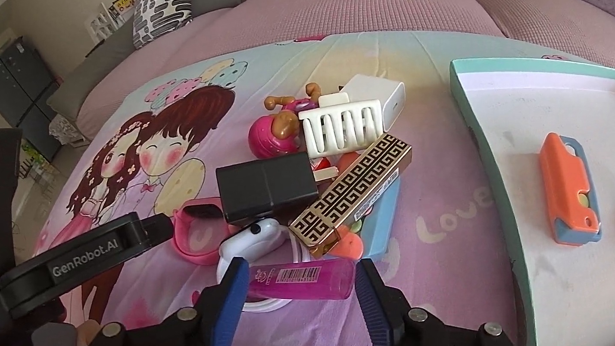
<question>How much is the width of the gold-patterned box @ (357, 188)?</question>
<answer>About 23 mm.</answer>
